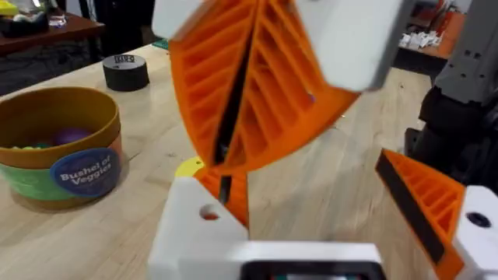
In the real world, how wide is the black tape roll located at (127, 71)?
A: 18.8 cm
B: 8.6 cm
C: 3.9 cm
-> B
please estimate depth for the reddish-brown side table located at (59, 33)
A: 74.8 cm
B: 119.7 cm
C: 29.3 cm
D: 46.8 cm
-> B
